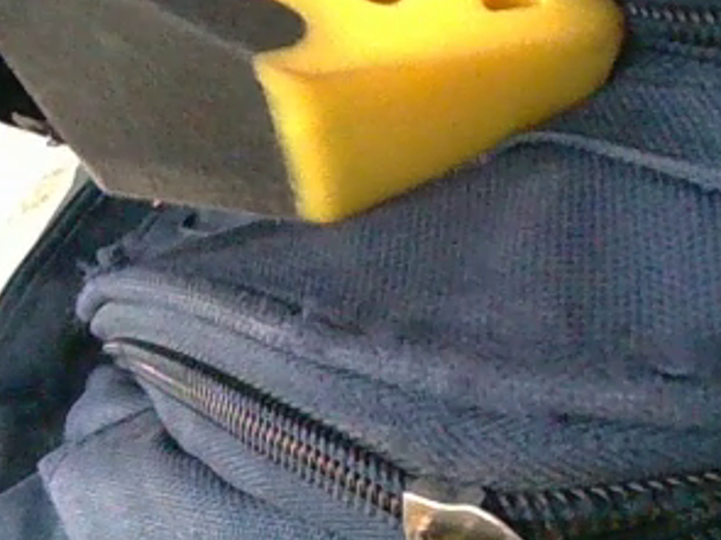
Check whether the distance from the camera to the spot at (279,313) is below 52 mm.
nope
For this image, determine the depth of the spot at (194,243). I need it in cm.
12.1 cm
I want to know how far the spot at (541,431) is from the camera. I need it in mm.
86 mm
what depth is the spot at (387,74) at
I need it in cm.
8.5 cm
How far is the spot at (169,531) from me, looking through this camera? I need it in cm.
12.4 cm
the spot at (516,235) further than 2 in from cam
yep
